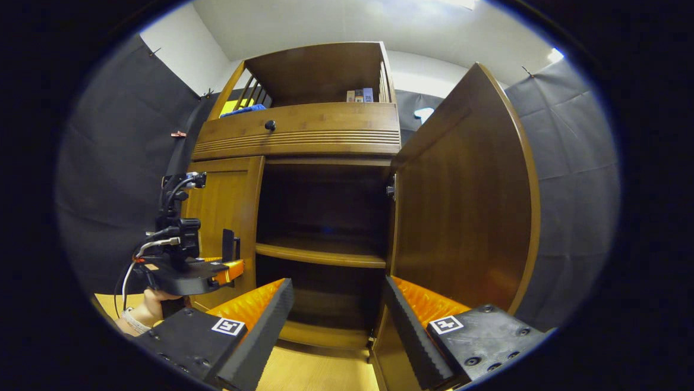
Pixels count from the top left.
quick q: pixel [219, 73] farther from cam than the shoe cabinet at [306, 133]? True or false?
true
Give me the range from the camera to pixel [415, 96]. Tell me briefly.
The range from the camera to pixel [415, 96] is 1.045 meters.
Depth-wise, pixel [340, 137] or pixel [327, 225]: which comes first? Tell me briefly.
For pixel [340, 137] versus pixel [327, 225], closer to the camera is pixel [340, 137].
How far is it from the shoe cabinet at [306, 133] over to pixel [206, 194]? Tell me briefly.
Going straight from the shoe cabinet at [306, 133] to pixel [206, 194] covers 0.303 meters.
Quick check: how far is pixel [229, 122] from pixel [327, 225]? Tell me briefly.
Measured point to point, pixel [229, 122] and pixel [327, 225] are 0.543 meters apart.
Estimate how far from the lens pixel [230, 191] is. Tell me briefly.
The range from the camera to pixel [230, 191] is 0.377 meters.
